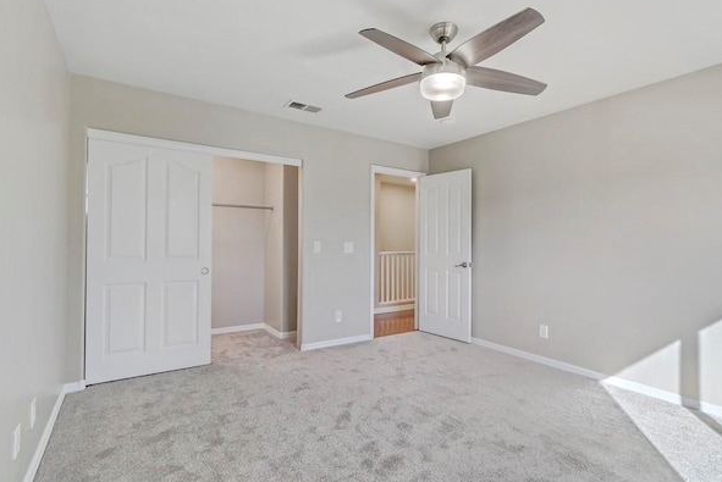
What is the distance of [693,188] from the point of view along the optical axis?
2760mm

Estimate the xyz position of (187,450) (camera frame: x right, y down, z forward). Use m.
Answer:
(-0.99, 1.20, 2.14)

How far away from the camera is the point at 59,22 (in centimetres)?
233

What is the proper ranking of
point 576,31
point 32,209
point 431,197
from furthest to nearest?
point 431,197 → point 576,31 → point 32,209

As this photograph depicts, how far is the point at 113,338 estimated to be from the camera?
3.18 meters

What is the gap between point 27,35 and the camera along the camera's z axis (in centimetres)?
182

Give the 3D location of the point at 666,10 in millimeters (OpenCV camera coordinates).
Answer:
(1704, -1286, 2069)

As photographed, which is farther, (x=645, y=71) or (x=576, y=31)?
(x=645, y=71)

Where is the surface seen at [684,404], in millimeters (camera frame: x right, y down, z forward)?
(2419, 1223, 2739)

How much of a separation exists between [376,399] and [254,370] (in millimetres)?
1269

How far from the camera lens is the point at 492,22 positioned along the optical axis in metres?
2.21

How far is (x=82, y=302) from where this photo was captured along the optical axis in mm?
3046

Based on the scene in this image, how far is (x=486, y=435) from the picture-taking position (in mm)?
2303

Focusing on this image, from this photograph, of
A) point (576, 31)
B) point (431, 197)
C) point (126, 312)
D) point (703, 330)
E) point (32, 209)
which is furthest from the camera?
point (431, 197)

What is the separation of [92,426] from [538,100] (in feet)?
13.9

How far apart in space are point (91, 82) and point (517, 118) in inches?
152

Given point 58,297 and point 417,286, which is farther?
point 417,286

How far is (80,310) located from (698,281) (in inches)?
187

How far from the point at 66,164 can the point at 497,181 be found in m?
4.02

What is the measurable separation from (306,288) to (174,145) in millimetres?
1906

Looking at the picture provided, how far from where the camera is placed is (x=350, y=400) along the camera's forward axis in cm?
281

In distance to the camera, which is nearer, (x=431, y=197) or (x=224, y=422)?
(x=224, y=422)

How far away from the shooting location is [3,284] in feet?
4.84
